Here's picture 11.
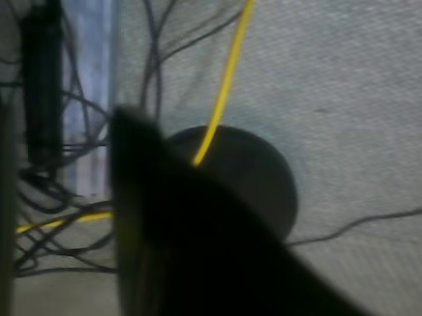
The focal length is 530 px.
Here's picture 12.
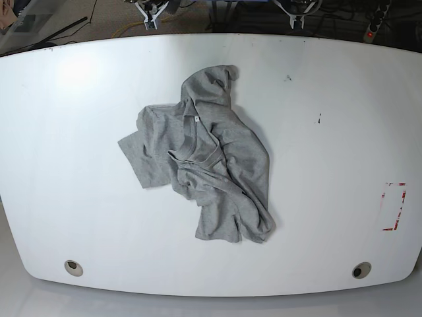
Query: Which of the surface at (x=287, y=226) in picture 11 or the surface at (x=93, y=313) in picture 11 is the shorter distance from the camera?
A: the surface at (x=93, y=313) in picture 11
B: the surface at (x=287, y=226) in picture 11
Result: B
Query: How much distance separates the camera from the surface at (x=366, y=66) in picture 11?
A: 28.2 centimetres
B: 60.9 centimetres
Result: B
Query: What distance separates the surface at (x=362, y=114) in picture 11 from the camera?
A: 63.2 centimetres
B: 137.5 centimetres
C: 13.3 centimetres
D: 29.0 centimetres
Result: A
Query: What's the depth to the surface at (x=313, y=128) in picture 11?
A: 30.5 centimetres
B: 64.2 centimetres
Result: B
